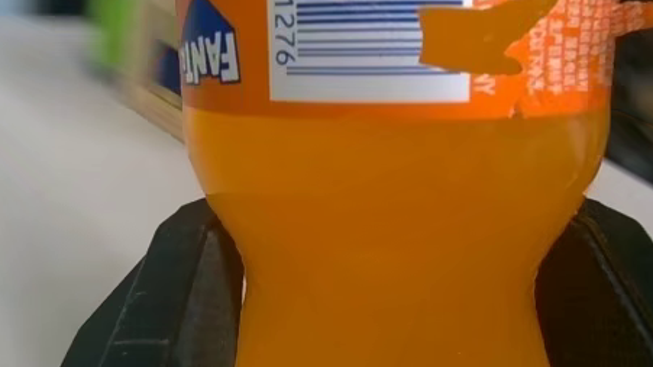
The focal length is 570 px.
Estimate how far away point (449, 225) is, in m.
0.067
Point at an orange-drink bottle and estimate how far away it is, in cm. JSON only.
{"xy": [395, 48], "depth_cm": 6.0}
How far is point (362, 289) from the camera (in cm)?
7.3
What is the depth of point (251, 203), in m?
0.071
